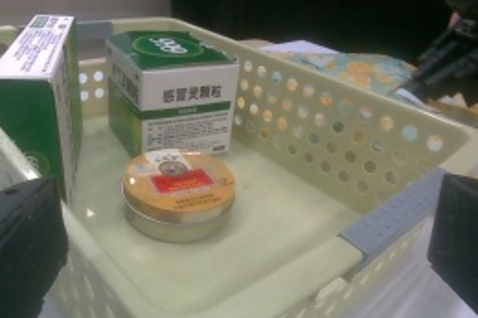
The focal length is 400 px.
The round tin at <179, 181> width in centimeters? Tell me briefly.
About 6.5 cm.

What's the camera's distance to the round tin at <179, 181> in centimeters? Tell me briefly.
Roughly 24.7 cm.

Ranking the basket at <133, 296> and the green box at <173, 78> by distance from the camera, which comes out farther? Answer in a sentence.
That's the green box.

